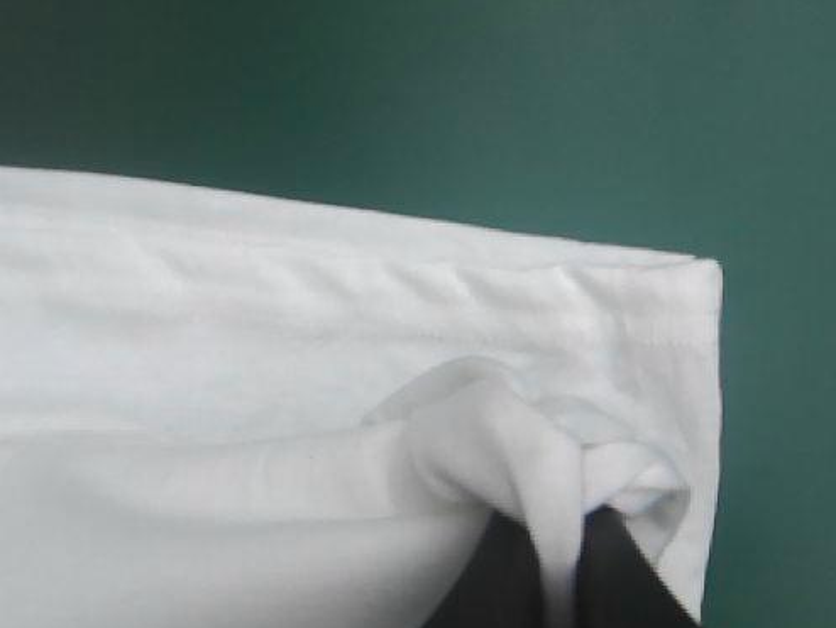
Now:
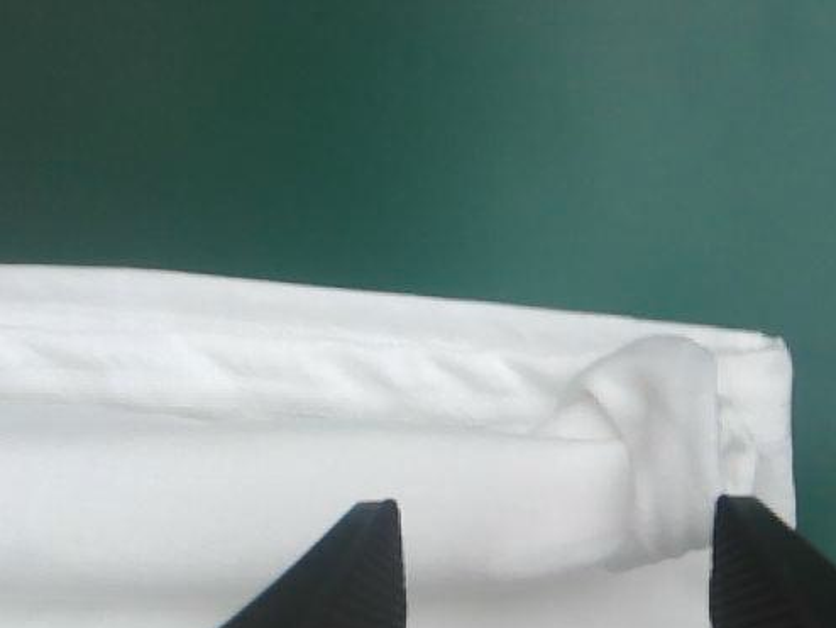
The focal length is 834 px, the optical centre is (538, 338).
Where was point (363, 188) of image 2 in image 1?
[328, 111]
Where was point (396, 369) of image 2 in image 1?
[353, 280]
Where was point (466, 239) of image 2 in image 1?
[425, 164]
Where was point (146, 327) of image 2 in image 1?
[101, 229]
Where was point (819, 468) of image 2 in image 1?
[739, 382]
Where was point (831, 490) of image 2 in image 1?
[749, 401]
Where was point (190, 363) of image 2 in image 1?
[144, 264]
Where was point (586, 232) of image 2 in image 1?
[537, 163]
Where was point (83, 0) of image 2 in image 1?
out of view
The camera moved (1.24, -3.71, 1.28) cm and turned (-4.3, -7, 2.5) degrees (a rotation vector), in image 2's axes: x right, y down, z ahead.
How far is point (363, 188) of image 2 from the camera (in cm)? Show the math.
Match in image 1: (328, 111)
Lens distortion: small
Without the rotation = (328, 111) rotated by (4.3, 7, -2.5) degrees = (419, 56)
Shift in y = 56 − 188 = -132 px
Pixels from centre = 56 − 338 = -282 px
Depth = (focal length × move down − pixels from centre × move ahead) ÷ shift = (834 × (-3.71) − (-282) × 1.28) ÷ (-132) = (-3094.14 − (-360.96)) ÷ (-132) = -2733.18 ÷ (-132) = 20.7 cm
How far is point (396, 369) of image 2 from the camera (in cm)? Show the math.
Match in image 1: (353, 280)
Lens distortion: small
Without the rotation = (353, 280) rotated by (4.3, 7, -2.5) degrees = (453, 224)
Shift in y = 224 − 369 = -145 px
Pixels from centre = 224 − 338 = -114 px
Depth = (focal length × move down − pixels from centre × move ahead) ÷ shift = (834 × (-3.71) − (-114) × 1.28) ÷ (-145) = (-3094.14 − (-145.92)) ÷ (-145) = -2948.22 ÷ (-145) = 20.3 cm
